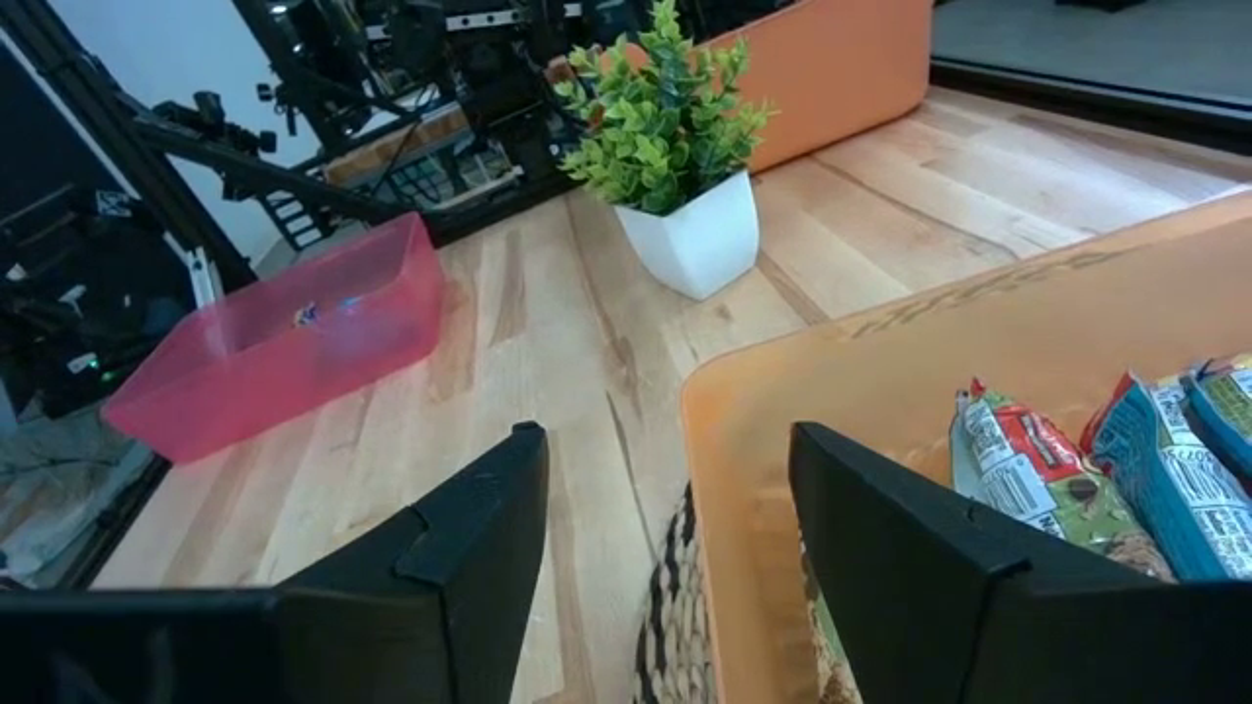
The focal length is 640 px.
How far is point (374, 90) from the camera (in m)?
2.149
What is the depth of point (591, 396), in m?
0.375
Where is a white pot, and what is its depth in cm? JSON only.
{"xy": [697, 245], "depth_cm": 38.6}
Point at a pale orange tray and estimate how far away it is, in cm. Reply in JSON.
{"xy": [1137, 300], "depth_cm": 21.3}
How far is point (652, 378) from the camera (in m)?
0.367
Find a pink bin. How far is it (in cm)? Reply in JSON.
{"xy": [315, 331], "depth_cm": 47.1}
